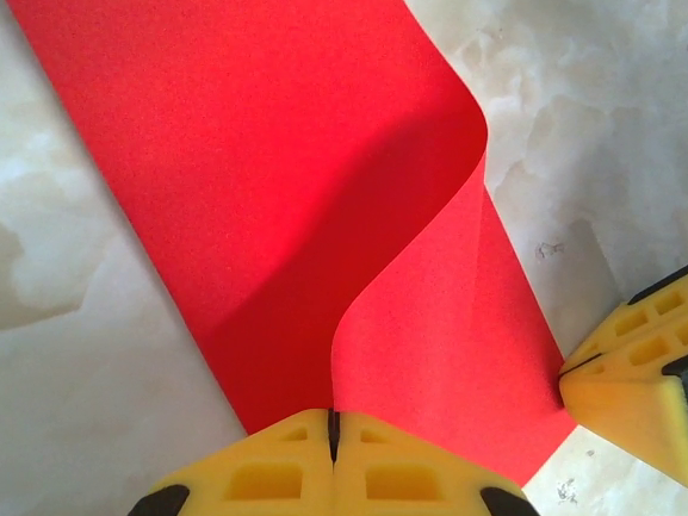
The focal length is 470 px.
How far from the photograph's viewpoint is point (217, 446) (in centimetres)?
10.6

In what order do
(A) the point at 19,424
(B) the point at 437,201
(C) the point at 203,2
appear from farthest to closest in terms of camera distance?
(B) the point at 437,201 → (C) the point at 203,2 → (A) the point at 19,424

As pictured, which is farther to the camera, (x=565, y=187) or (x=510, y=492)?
(x=565, y=187)

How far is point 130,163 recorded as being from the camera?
102 mm

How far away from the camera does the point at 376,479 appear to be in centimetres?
7.1

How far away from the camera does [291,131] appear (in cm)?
12.0

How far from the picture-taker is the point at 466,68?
148 millimetres

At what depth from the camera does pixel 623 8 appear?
187 mm

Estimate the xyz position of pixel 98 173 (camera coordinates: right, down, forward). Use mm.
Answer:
(-53, -18, 100)

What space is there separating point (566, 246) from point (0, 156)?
16.2 cm

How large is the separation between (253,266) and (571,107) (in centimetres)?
13.0

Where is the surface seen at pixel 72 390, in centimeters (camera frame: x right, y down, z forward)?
(-5.6, 2.7, 9.4)

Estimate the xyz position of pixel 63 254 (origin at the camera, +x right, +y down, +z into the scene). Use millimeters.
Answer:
(-58, -1, 95)

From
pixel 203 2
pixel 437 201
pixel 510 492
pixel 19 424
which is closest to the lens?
pixel 510 492

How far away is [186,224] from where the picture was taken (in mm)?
107

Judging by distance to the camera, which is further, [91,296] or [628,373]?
[628,373]

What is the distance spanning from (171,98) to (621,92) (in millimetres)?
167

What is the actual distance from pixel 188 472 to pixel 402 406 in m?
0.071

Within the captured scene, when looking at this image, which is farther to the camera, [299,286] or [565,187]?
[565,187]

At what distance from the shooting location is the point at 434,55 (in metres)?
0.142

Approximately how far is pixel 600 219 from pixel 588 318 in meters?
0.036

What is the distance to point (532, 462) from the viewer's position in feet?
0.480

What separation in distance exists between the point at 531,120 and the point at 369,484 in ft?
0.438
